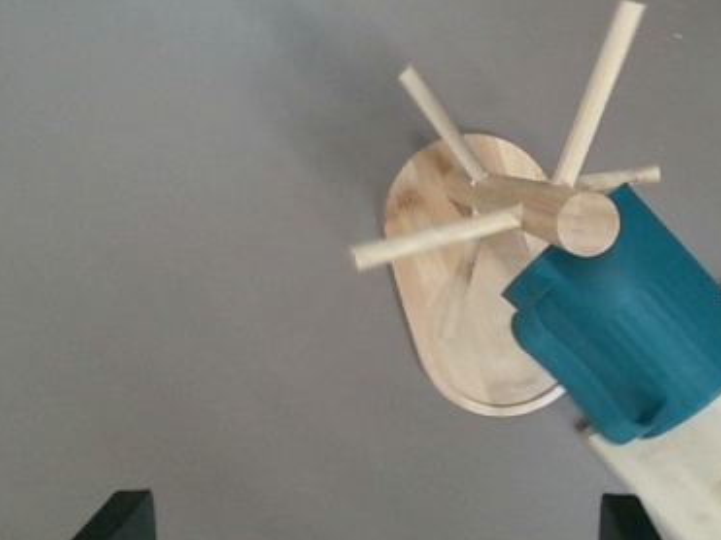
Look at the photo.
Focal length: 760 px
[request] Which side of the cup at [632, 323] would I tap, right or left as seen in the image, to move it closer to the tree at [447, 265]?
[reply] right
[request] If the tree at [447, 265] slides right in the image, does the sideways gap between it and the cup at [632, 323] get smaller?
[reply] yes
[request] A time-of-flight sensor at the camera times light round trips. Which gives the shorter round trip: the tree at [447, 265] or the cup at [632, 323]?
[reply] the cup
